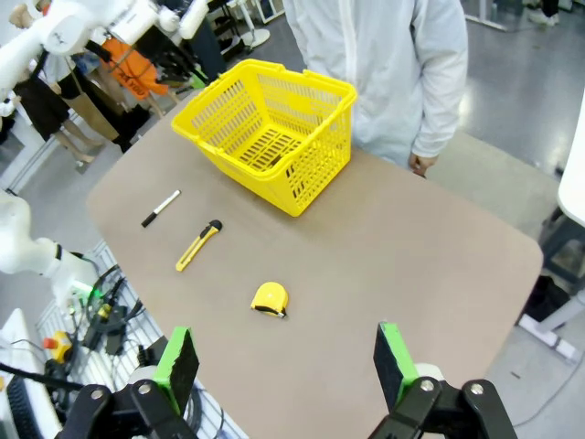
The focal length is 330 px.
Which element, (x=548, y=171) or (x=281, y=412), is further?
(x=548, y=171)

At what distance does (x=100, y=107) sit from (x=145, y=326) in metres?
2.247

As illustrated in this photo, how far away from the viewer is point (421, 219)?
608 millimetres

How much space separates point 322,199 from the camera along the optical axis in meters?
0.698

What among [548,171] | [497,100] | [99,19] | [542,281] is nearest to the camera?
[99,19]

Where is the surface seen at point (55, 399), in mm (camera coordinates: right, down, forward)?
(-759, 548, 761)

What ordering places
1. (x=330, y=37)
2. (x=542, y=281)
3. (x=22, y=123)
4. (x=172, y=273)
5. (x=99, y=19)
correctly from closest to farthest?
1. (x=99, y=19)
2. (x=330, y=37)
3. (x=172, y=273)
4. (x=542, y=281)
5. (x=22, y=123)

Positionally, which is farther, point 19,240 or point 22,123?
point 22,123

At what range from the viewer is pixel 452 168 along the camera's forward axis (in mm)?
1694

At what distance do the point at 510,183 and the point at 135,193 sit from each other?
1784 millimetres

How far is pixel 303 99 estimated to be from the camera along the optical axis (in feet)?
2.274

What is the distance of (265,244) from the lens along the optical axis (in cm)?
68.1

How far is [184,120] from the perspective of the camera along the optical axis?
2.299 feet

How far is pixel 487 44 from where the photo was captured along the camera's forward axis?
220.4 cm

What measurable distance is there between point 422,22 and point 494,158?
1481mm

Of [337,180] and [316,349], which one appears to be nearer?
[316,349]

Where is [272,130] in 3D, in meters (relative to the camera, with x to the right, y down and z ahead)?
(-0.053, -0.255, 0.851)

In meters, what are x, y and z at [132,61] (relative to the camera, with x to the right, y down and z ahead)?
(-1.228, -1.264, 2.114)

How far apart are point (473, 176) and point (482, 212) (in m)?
1.257

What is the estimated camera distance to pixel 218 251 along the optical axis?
2.319 feet

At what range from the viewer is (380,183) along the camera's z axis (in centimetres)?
67.5

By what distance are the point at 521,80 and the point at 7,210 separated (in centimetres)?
294.9

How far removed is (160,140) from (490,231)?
980 millimetres
